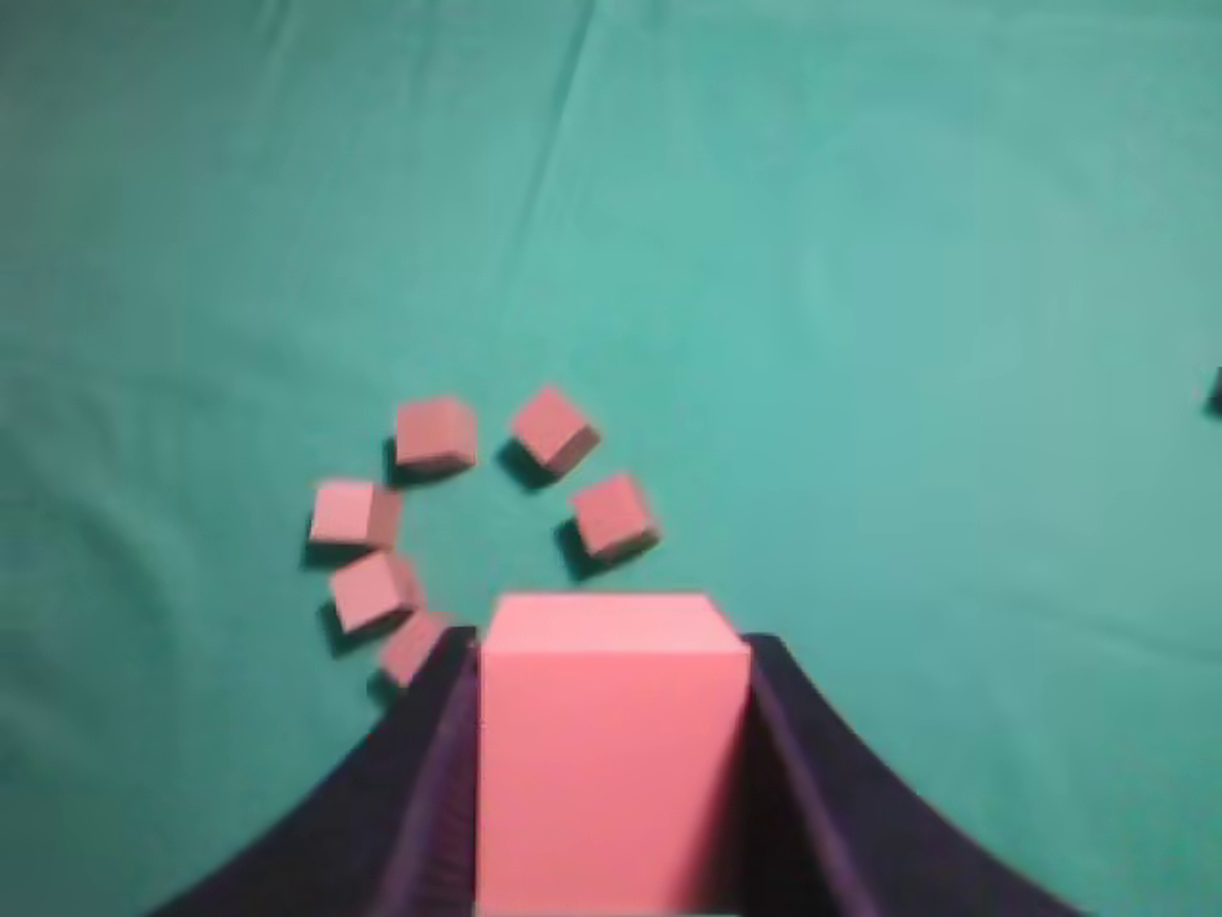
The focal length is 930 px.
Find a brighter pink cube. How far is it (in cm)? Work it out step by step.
Pixel: (375, 587)
Edge pixels: (335, 602), (412, 574)
Size in pixels = √((412 − 335)² + (602 − 574)²) = 82 px
Real size ≈ 3.8 cm
Depth = focal length × real size ÷ size in pixels = 930 × 3.8 ÷ 82 = 43.1 cm
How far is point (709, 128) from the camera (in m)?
0.516
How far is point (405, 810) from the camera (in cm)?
7.7
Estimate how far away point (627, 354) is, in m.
0.486
